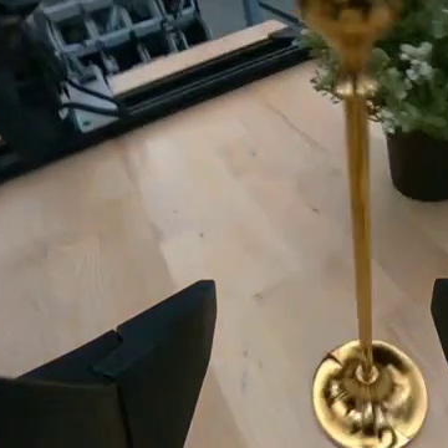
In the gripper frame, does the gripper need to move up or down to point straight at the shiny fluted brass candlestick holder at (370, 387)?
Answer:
Down.
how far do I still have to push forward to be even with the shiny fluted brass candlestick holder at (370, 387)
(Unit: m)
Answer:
Roughly 0.091m.
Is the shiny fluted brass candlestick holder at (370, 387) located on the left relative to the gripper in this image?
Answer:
no
